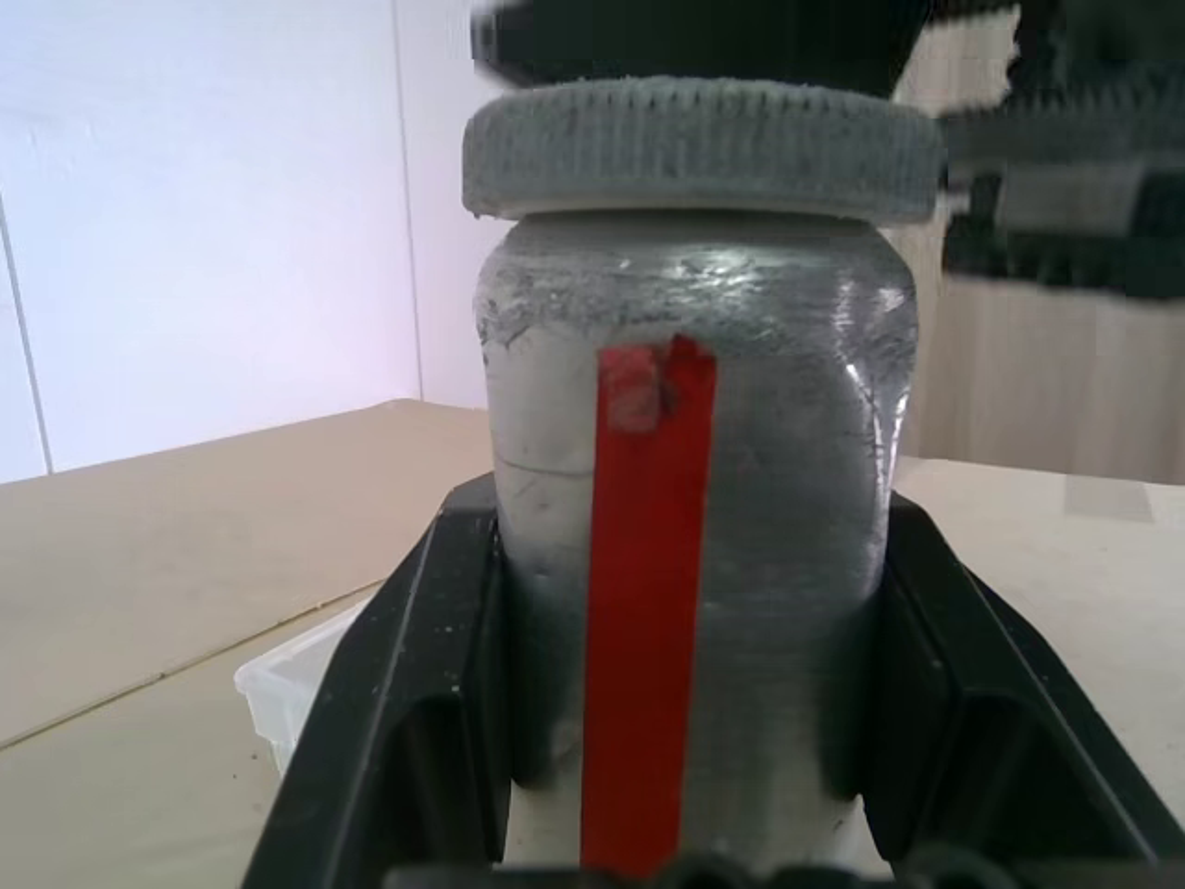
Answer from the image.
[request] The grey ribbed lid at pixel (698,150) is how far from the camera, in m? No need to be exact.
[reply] ~0.06 m
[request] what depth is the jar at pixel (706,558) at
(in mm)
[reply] ~62 mm
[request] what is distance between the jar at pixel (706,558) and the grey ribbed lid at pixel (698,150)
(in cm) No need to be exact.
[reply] ~3 cm
